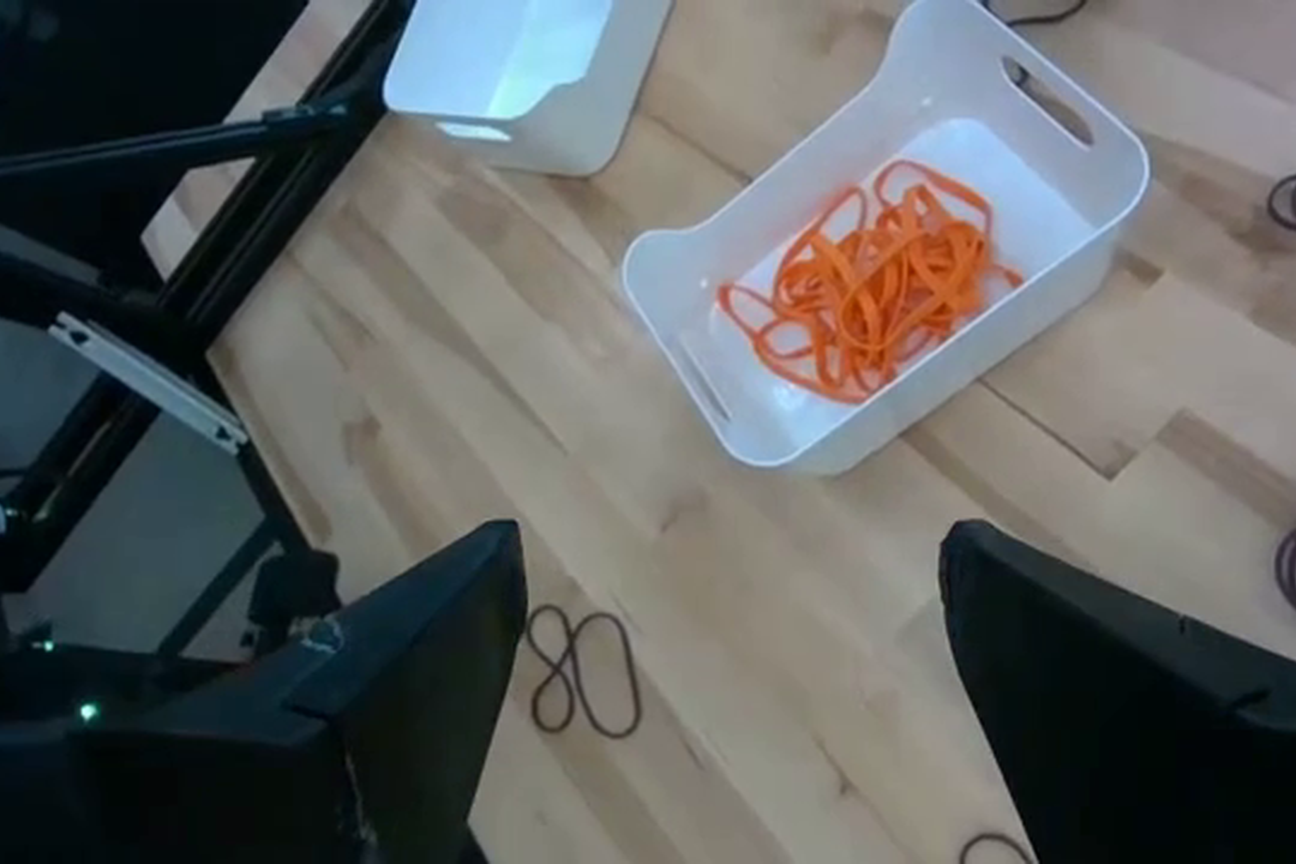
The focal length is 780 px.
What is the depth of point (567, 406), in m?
0.473
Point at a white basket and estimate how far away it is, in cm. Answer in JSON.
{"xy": [519, 70], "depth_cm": 55.5}
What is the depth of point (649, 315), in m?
0.367
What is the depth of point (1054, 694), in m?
0.080
